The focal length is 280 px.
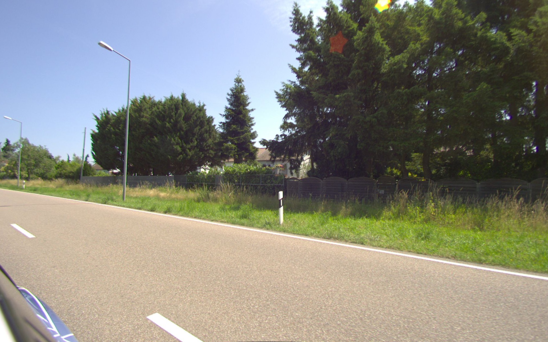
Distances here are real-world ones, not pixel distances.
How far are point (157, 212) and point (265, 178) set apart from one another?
11.8 metres

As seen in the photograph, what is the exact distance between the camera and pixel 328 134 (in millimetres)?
15653

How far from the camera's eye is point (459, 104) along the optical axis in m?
11.4

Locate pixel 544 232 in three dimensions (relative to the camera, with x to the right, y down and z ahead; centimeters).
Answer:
(675, 149, 699)

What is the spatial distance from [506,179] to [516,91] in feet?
14.8

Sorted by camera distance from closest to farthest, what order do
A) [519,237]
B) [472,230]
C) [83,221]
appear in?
[519,237] → [472,230] → [83,221]

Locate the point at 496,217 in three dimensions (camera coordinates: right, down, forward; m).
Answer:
(6.64, 1.33, 8.32)

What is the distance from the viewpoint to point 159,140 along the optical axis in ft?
94.8

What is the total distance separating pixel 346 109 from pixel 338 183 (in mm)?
6457

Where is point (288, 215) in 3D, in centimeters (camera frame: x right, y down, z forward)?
(72, 164, 1066)

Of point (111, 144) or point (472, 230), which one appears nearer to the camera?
point (472, 230)

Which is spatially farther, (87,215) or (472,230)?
(87,215)

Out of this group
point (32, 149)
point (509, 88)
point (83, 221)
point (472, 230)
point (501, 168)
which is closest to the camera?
point (472, 230)

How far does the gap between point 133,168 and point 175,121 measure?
501 inches

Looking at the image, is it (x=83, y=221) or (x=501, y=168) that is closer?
(x=83, y=221)

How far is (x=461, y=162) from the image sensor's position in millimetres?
14144

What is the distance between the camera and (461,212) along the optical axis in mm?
9026

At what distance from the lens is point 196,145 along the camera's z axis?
101 feet

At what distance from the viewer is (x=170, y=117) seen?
2953cm

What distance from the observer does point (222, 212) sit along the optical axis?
11254 mm

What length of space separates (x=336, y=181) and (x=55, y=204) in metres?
17.4

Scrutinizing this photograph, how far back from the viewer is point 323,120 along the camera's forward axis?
63.9 ft

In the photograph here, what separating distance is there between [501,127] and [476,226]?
19.9 feet
